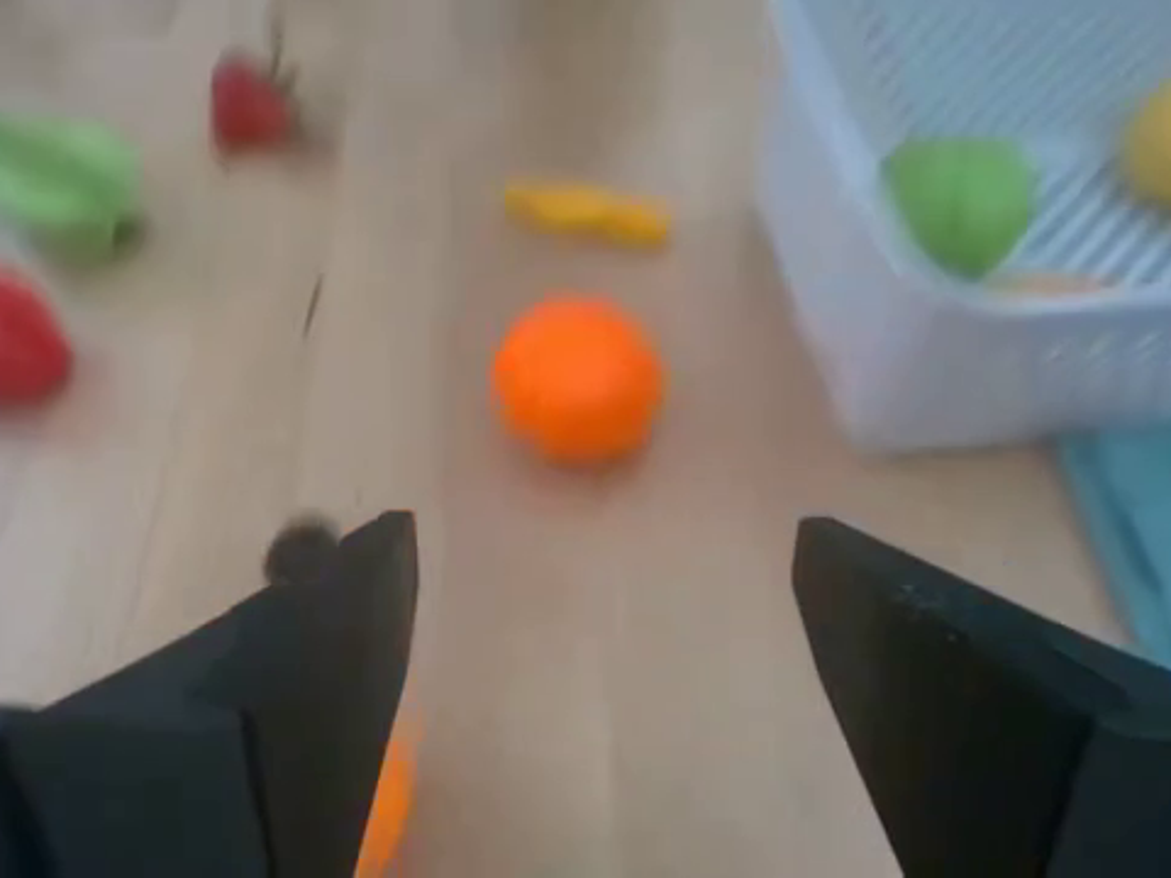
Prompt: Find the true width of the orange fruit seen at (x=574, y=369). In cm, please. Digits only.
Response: 5.2

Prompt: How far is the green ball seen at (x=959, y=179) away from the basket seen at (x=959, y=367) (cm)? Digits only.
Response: 9.0

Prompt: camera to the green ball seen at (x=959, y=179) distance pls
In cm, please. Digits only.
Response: 25.8

